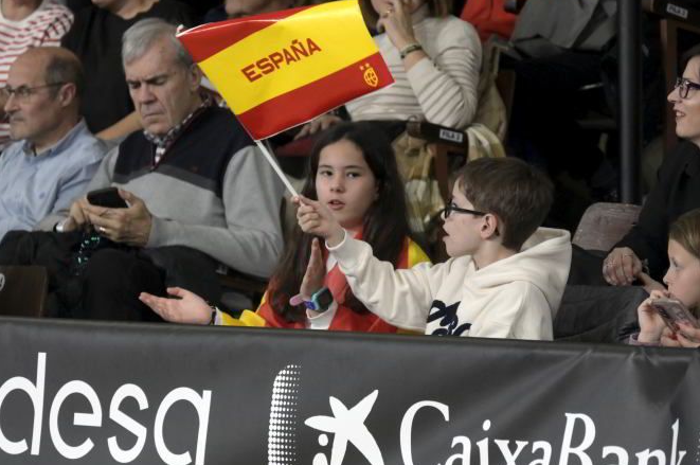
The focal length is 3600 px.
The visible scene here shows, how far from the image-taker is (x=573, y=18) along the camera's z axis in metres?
13.8

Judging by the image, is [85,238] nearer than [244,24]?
No

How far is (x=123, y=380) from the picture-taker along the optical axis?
767cm

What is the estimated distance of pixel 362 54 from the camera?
9.47 meters

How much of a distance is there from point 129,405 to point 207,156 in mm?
5214

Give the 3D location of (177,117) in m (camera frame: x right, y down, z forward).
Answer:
(-0.63, -0.42, 13.13)

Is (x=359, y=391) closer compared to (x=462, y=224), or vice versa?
(x=359, y=391)

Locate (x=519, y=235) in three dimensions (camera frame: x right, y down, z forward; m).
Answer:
(0.45, 0.01, 9.61)

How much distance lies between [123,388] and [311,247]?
8.83ft

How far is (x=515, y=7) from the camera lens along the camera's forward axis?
46.1 ft

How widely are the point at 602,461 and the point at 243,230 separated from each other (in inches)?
223

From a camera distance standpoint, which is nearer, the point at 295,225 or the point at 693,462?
the point at 693,462

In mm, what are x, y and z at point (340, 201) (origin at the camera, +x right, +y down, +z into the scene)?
(-28, -91, 10648)

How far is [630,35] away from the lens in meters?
11.9

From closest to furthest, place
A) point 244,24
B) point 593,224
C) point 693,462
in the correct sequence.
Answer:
point 693,462 < point 244,24 < point 593,224

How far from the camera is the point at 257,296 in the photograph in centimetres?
1270

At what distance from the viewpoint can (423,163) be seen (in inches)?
506

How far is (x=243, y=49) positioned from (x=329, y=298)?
1.05m

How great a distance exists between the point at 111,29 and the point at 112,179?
2185 millimetres

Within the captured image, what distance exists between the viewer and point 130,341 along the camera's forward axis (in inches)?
302

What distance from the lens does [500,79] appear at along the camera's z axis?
547 inches

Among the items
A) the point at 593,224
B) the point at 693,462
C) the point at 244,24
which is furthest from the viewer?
the point at 593,224

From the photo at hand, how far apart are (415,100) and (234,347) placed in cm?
601
